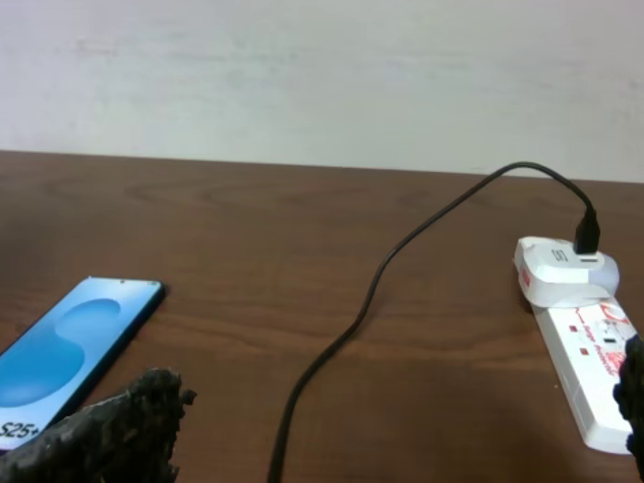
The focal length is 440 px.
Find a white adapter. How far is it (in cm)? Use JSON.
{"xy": [569, 283], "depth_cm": 31.9}
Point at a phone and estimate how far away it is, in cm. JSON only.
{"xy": [38, 379], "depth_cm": 27.9}
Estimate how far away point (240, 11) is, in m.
0.526
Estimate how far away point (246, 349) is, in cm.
31.9
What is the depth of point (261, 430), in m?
0.265
